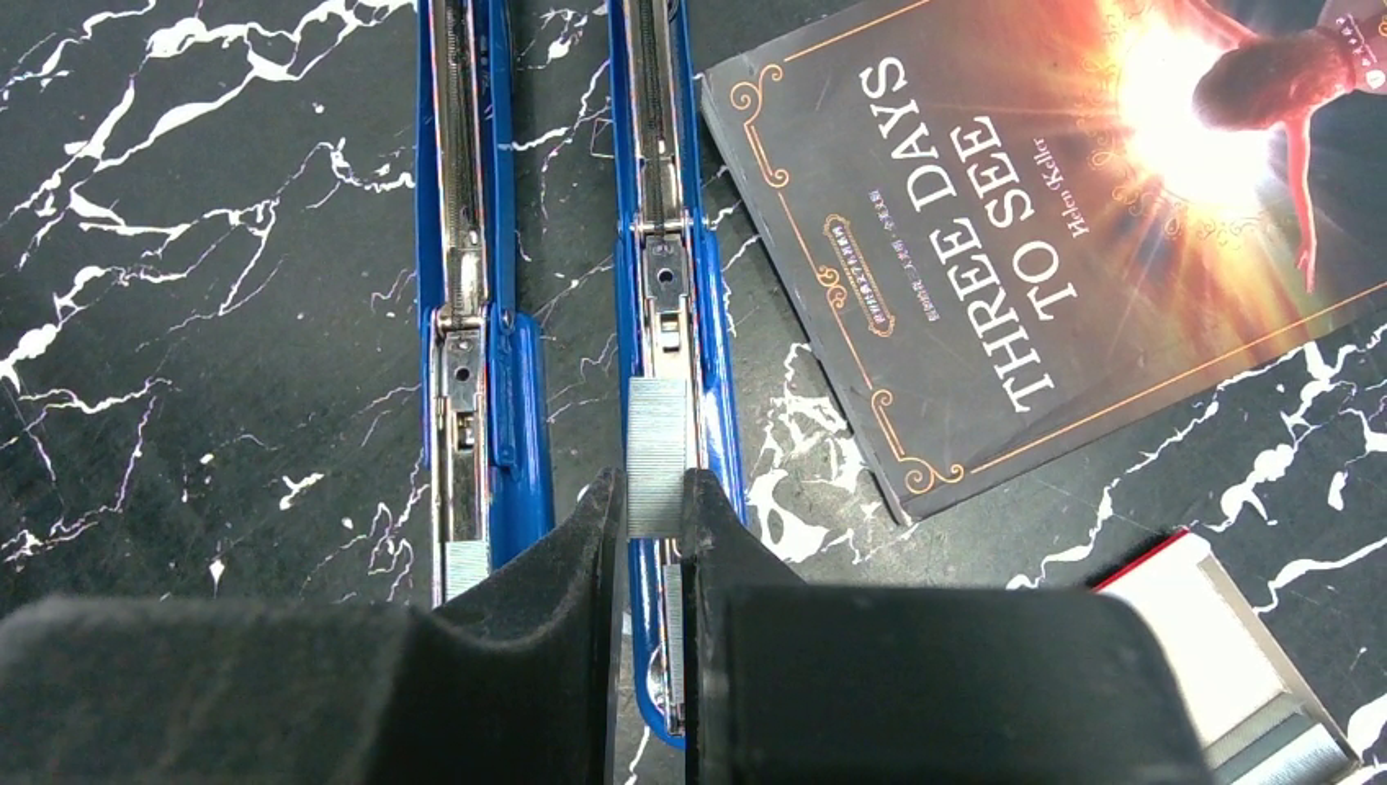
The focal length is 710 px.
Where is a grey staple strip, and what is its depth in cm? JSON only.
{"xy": [656, 399], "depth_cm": 15.3}
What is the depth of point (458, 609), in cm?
7.9
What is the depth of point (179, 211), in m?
0.230
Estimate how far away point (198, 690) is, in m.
0.031
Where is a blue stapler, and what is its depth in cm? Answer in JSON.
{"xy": [483, 360], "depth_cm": 19.0}
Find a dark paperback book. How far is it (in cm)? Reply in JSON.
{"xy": [1057, 180], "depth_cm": 21.0}
